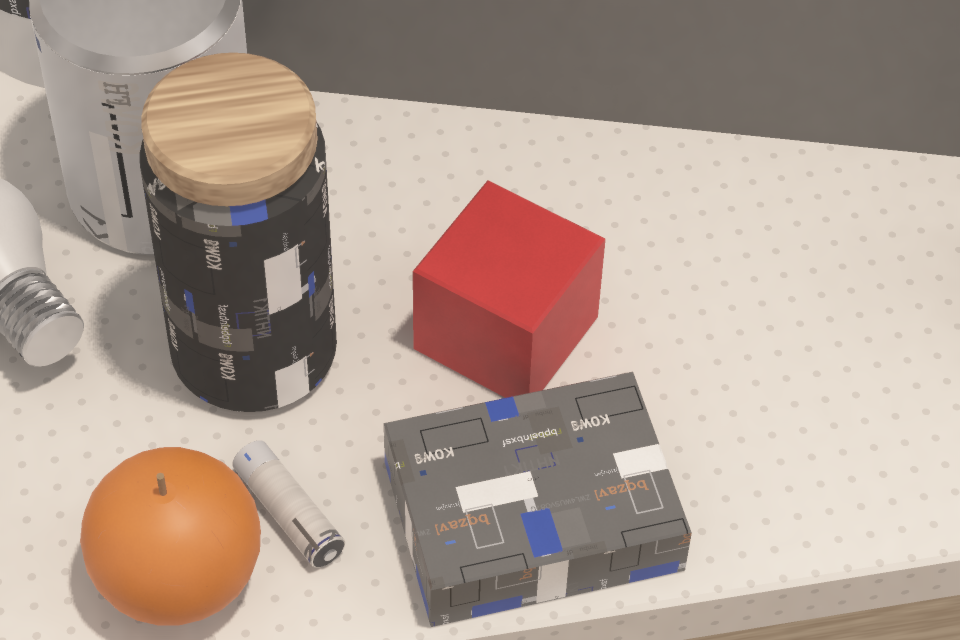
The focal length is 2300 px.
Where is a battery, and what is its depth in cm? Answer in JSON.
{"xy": [288, 504], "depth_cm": 79.4}
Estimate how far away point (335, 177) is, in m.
0.898
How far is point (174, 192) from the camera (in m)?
0.741
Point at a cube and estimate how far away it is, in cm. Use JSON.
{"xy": [507, 292], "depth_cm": 80.4}
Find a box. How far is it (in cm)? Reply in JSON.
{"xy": [534, 498], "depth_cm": 78.1}
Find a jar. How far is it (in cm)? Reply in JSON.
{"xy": [240, 230], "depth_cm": 74.1}
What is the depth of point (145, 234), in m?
0.858
